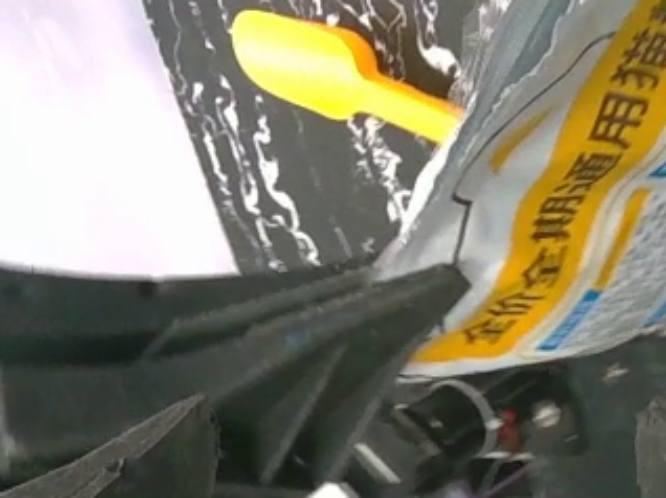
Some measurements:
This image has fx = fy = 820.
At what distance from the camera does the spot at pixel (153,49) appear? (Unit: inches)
approx. 31.5 inches
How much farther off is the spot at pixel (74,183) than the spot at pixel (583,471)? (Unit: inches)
approx. 8.5 inches
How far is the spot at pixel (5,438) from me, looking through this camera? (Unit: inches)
approx. 7.0 inches
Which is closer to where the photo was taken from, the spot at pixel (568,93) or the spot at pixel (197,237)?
the spot at pixel (568,93)
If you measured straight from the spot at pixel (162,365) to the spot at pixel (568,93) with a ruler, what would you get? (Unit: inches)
approx. 4.7 inches
